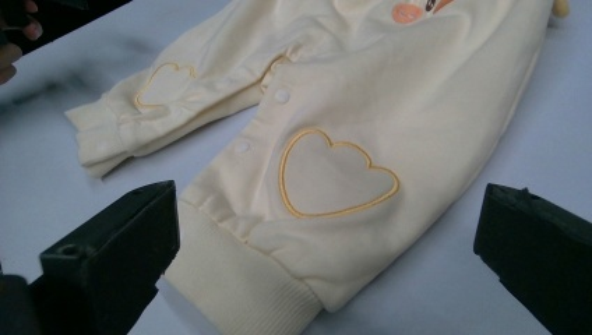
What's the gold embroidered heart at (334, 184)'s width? about 59 millimetres
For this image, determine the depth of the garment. about 187 millimetres
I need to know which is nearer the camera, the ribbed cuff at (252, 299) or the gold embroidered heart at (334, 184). the ribbed cuff
